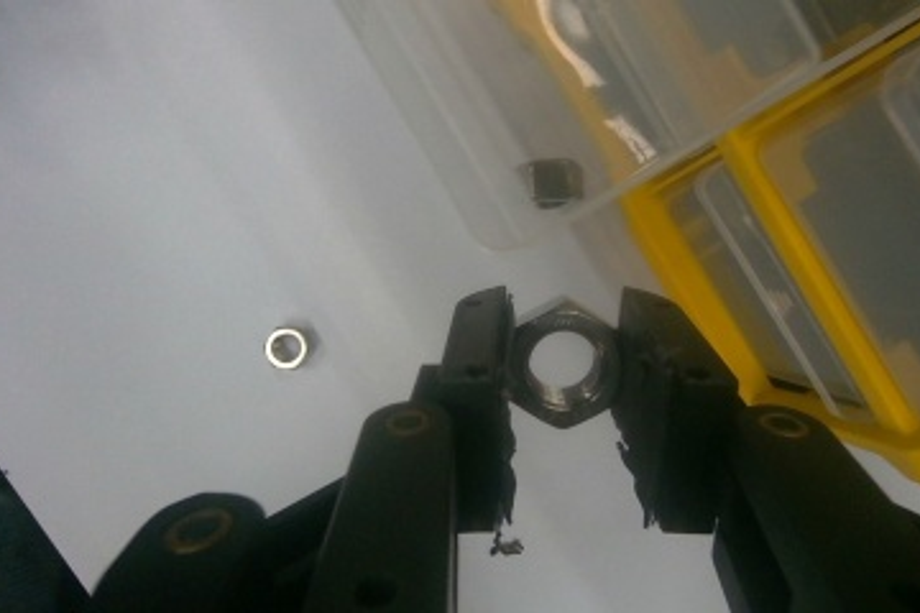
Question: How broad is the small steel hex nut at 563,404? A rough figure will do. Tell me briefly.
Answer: The breadth of the small steel hex nut at 563,404 is about 23 mm.

